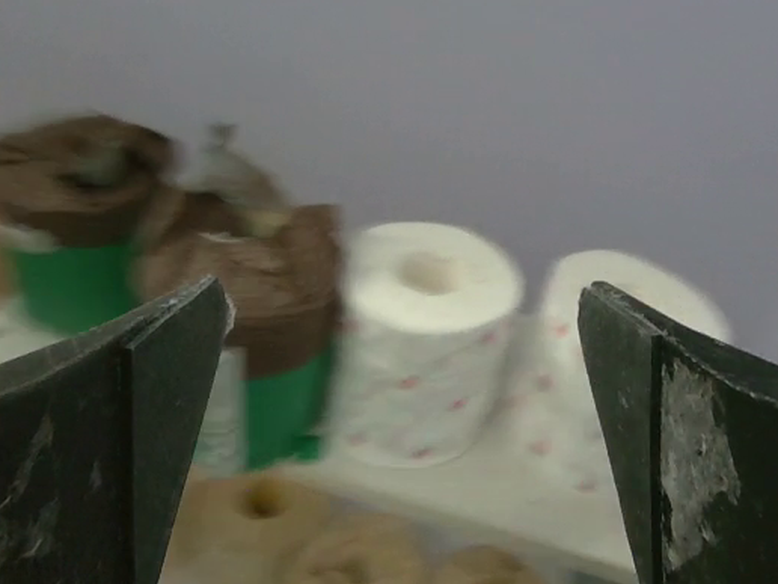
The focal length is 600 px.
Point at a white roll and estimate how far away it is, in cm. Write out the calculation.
Position in the image: (433, 292)
Opposite edges: (415, 467), (439, 225)
Span in the image = sqrt((439 - 415)^2 + (467 - 225)^2) = 243 px
Real span ≈ 14.4 cm
Distance = focal length * real span / span in the image = 600 * 14.4 / 243 = 35.6 cm
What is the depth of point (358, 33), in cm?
53.8
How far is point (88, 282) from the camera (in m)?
0.388
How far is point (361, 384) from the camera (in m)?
0.328
